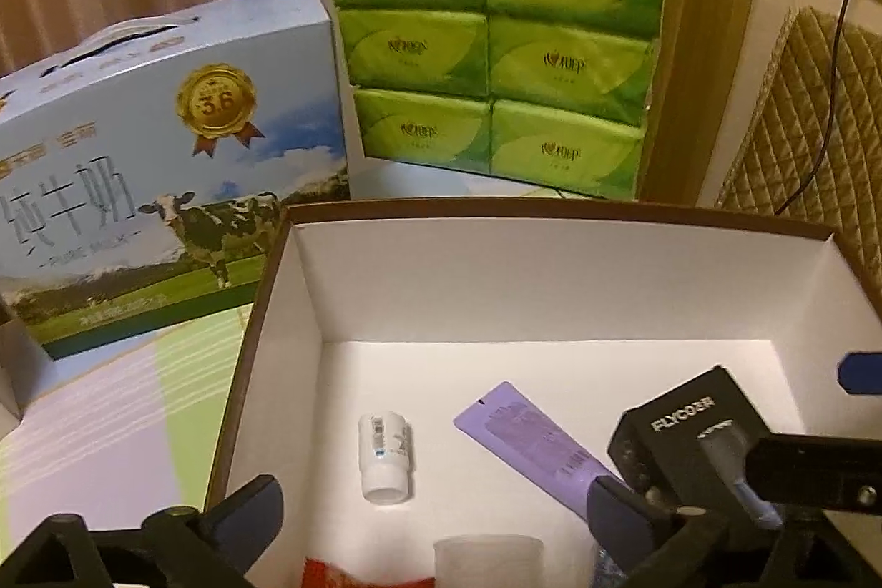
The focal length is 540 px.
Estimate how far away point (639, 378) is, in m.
0.34
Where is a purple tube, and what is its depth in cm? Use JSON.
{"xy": [503, 419], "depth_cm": 31.1}
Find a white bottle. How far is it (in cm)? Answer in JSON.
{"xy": [384, 452], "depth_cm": 28.5}
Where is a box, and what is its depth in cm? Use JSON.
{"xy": [118, 184], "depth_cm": 27.3}
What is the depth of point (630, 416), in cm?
27.1
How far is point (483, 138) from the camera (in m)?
0.45
